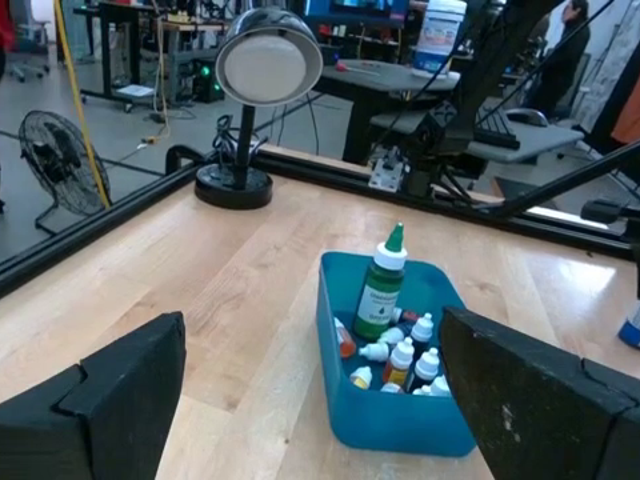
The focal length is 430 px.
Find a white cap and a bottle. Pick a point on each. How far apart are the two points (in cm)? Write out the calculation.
White cap: at (427, 367), depth ≈ 34.1 cm
Bottle: at (386, 274), depth ≈ 37.4 cm
Difference across the image ≈ 7.6 cm
Depth difference = 37.4 - 34.1 = 3.3 cm
Straight-line distance = √(difference across the image² + depth difference²) = √(7.6² + 3.3²) = 8.3 cm
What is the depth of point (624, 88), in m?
3.198
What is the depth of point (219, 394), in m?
0.349
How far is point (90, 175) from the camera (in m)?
1.961
